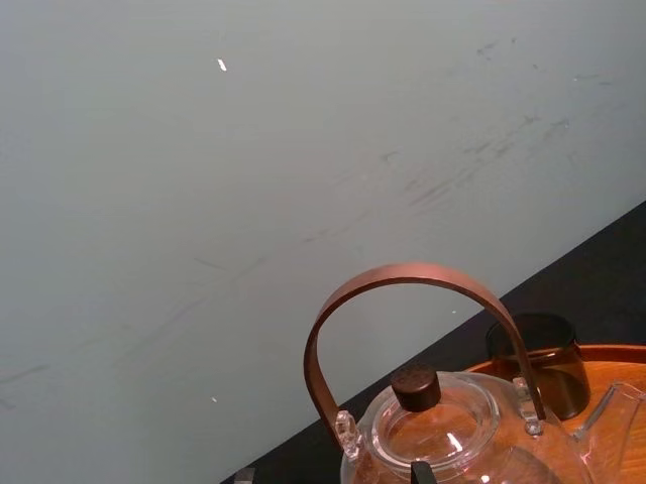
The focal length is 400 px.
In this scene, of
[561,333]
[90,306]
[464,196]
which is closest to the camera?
[561,333]

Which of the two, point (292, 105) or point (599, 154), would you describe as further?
point (599, 154)

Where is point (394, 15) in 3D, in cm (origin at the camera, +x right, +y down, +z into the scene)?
(6.9, -23.2, 40.7)

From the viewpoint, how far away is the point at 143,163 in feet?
1.21

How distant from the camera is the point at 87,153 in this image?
0.35 m

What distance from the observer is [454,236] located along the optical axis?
494 mm

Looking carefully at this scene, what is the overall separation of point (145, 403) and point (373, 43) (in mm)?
444

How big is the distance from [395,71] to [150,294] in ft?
1.12

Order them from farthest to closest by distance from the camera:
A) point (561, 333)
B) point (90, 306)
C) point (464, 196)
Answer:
point (464, 196) > point (90, 306) > point (561, 333)

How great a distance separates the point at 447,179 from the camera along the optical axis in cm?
47.4

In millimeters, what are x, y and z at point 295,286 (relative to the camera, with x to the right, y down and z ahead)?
(-34, 49, 441)

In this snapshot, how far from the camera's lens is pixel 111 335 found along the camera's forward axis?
39.4 cm

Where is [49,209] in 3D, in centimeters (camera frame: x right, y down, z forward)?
(-24.7, -3.0, 35.5)

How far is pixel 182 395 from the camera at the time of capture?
1.408 feet

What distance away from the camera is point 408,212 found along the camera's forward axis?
1.529 ft

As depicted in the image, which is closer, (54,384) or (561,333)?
(561,333)

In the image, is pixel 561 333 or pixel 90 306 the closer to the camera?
pixel 561 333

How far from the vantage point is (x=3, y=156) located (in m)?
0.34

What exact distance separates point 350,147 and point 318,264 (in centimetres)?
13.1

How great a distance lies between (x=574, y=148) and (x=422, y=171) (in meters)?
0.23

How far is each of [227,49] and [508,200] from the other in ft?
1.22

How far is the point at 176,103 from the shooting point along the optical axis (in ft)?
1.20

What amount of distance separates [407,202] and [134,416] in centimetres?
37.7
